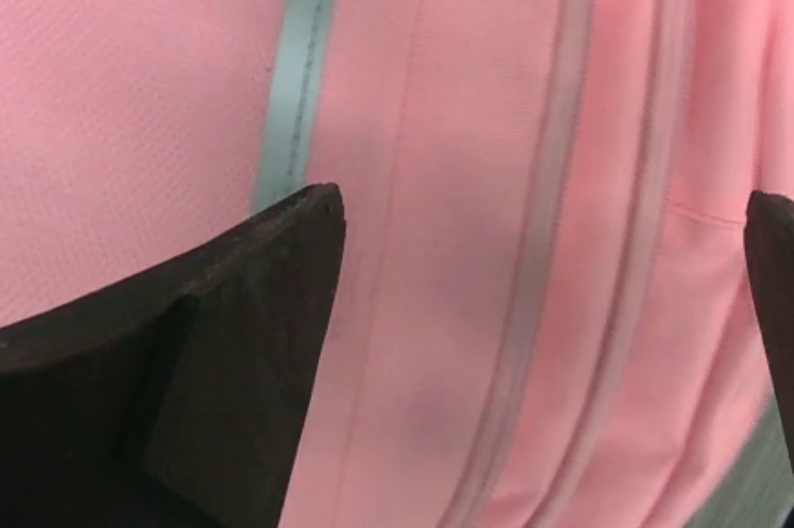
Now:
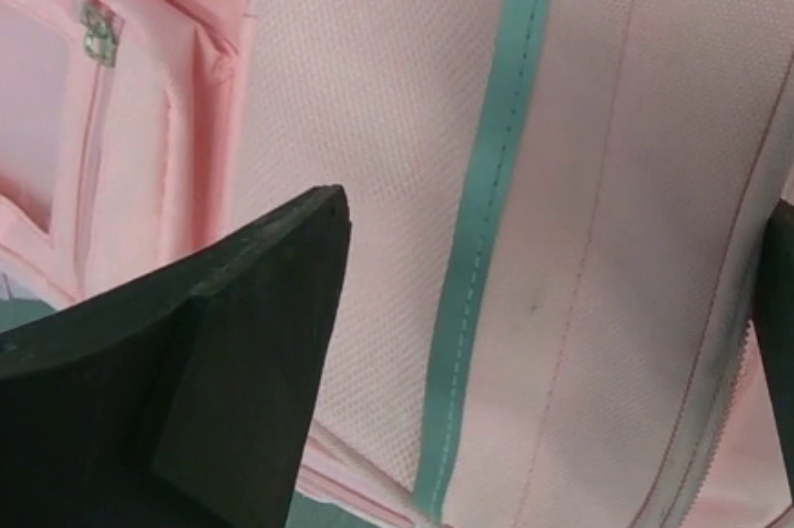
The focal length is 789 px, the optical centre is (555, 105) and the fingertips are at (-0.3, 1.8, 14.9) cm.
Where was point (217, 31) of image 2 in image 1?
out of view
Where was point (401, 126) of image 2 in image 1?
[127, 235]
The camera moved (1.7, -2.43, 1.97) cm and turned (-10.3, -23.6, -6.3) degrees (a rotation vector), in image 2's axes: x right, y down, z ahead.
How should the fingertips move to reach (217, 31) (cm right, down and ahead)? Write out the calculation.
Match in image 1: out of view, so can't triangulate
Estimated depth ≈ 22.1 cm
Right of the camera = (x - centre x) × depth / focal length = (217 - 555) × 22.1 / 789 = -9.5 cm
Down from the camera = (y - centre y) × depth / focal length = (31 - 105) × 22.1 / 789 = -2.1 cm
Offset = (right, down, depth) - fingertips = (-9.5, -2.1, 22.1) - (-0.3, 1.8, 14.9) = (-9.2, -3.9, 7.2) cm
Between the fingers? no
